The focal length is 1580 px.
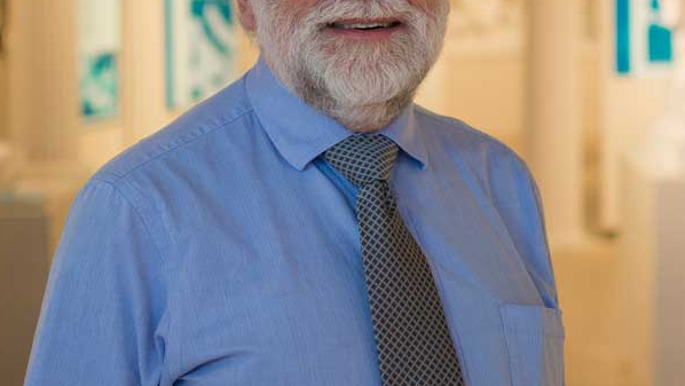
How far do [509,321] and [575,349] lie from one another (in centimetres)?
560

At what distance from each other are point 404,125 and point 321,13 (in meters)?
0.25

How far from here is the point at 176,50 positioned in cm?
1156

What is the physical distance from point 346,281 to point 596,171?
1433 centimetres

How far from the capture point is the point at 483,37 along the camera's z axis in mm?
16922

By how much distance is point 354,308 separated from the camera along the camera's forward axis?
2.28 metres

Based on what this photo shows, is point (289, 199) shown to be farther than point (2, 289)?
No

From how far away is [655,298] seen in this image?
6.81 m

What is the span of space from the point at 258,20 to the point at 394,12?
227mm

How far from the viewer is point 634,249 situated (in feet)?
23.7

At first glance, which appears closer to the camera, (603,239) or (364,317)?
(364,317)

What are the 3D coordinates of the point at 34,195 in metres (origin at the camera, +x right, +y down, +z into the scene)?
(-1.22, 0.01, 6.28)

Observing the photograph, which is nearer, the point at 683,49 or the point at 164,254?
the point at 164,254

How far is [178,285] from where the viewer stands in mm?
2195

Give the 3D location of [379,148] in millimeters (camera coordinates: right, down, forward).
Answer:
(56, -67, 2372)

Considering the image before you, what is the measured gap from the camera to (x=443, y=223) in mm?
2445

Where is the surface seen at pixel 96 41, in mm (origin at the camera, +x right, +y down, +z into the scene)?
(-1691, -1041, 10883)

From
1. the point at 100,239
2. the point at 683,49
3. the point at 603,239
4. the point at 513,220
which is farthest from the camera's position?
the point at 603,239

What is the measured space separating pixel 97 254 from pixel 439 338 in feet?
1.65

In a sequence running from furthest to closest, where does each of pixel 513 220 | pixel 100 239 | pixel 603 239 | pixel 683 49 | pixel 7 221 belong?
pixel 603 239, pixel 683 49, pixel 7 221, pixel 513 220, pixel 100 239

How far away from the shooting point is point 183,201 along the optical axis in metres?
2.22

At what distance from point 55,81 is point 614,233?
4603 millimetres

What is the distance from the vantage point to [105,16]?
432 inches
